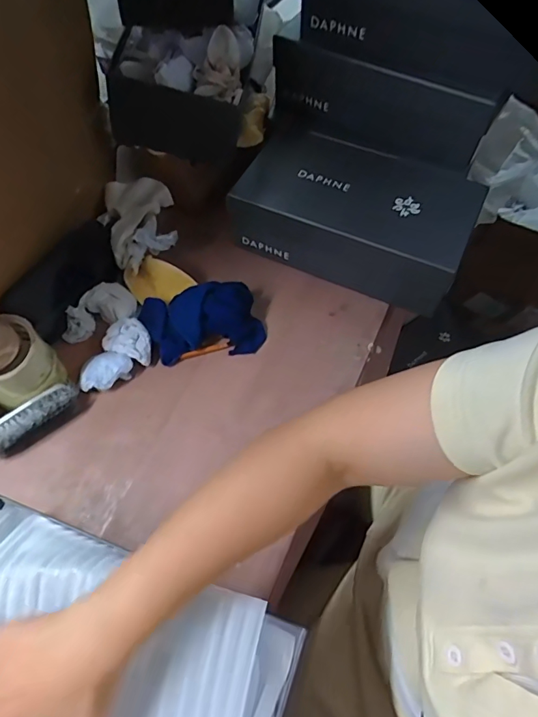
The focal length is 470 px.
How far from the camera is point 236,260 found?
0.668 meters

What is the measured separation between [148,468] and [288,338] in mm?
234

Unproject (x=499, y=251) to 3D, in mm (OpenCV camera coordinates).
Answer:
(577, -268, 1177)

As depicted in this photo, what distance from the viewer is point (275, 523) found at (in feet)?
1.125

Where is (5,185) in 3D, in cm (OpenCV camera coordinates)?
(-32.7, -21.6, 58.4)

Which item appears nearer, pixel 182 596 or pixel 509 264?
pixel 182 596

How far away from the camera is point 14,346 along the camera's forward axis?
52.8 centimetres

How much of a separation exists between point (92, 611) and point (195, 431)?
0.246 m

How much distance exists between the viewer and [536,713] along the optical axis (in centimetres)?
24.6

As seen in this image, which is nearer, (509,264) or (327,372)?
(327,372)

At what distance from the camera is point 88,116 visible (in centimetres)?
57.3

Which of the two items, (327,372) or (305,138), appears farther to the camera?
(305,138)

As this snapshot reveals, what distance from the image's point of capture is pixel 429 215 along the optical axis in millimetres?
586

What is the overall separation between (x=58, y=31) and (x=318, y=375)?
0.466 metres

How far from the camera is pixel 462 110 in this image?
561 mm

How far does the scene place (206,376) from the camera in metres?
0.568

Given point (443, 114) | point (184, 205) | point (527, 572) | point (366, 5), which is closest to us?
point (527, 572)

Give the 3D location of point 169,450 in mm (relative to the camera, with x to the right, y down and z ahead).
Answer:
(-113, 105, 534)

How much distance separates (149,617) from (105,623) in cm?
2.8

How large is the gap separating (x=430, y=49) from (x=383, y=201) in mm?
171

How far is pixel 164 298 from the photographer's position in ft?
2.045

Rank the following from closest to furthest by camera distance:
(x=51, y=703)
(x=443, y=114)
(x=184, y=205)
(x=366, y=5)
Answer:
(x=51, y=703), (x=366, y=5), (x=443, y=114), (x=184, y=205)

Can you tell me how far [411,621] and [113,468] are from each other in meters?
0.349
